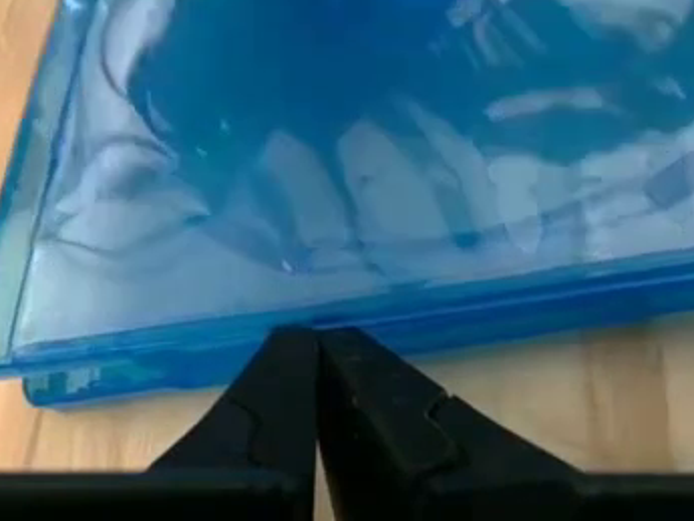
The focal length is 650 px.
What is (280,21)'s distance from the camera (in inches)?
6.03

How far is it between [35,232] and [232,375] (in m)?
0.069

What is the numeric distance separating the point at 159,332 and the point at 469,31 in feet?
0.282

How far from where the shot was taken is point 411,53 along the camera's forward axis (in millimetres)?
135

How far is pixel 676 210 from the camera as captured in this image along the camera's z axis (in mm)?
106

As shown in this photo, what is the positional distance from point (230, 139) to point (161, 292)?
0.038m

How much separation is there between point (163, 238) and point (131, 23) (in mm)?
74

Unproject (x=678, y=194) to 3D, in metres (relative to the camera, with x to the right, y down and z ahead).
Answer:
(0.050, -0.010, 0.107)

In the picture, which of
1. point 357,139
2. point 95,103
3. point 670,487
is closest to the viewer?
point 670,487

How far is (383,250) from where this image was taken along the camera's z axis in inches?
4.70

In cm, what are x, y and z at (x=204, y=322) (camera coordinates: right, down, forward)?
(-2.8, 1.2, 12.6)

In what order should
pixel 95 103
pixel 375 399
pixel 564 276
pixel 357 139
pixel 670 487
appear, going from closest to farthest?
pixel 670 487 < pixel 375 399 < pixel 564 276 < pixel 357 139 < pixel 95 103

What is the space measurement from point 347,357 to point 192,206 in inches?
2.65

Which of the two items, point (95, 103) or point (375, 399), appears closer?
point (375, 399)

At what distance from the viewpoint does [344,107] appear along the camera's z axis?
5.35 inches

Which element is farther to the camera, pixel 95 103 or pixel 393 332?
pixel 95 103

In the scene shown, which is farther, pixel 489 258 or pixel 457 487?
pixel 489 258

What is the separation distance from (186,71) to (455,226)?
83 mm

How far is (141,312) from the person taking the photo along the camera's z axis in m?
0.133

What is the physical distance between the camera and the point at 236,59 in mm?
153

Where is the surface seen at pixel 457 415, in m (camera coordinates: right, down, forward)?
(0.011, 0.016, 0.072)

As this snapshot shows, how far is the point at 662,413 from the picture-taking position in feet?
0.322

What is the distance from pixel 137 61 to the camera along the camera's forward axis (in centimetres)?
16.6
